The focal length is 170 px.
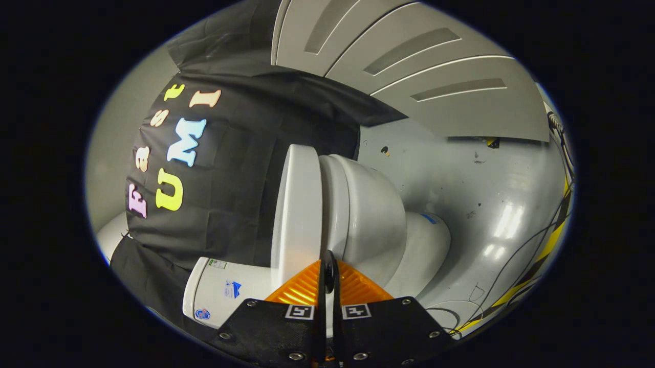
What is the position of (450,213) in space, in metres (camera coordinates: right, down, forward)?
(0.339, 0.076, 0.395)

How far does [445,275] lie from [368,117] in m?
0.91

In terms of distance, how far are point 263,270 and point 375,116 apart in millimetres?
930

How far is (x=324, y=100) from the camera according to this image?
2.966 feet

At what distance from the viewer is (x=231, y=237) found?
91.4 centimetres

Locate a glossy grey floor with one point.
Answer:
(486, 204)

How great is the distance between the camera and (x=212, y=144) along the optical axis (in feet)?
2.73

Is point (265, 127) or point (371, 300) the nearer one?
point (371, 300)

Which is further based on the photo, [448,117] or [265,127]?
[265,127]

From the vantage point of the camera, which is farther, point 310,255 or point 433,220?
point 433,220

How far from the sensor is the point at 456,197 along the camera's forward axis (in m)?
0.39

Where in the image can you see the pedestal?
[427, 245]

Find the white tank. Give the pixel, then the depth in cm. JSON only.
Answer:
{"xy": [220, 291], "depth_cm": 27.7}

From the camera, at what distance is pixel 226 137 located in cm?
85.0

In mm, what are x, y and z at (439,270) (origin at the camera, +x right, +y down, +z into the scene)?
(314, 269, 365)

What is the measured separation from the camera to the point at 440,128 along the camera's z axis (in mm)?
342

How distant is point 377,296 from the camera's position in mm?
83

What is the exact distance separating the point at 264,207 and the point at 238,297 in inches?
28.13

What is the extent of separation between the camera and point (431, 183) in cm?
48.1

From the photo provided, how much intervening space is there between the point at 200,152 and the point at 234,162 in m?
0.29
